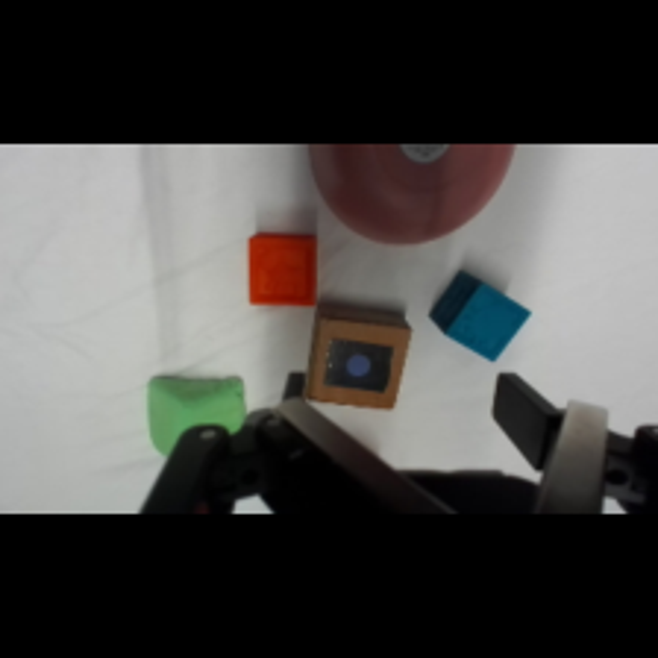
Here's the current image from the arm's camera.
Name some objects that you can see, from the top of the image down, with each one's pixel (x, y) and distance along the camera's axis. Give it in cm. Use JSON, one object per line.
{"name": "dark red bowl", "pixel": [383, 192], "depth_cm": 28.4}
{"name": "red cube", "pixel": [283, 268], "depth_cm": 29.9}
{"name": "blue cube", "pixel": [480, 318], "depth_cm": 31.3}
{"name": "brown wooden box", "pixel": [365, 324], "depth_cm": 32.5}
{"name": "green block", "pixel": [174, 406], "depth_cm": 34.1}

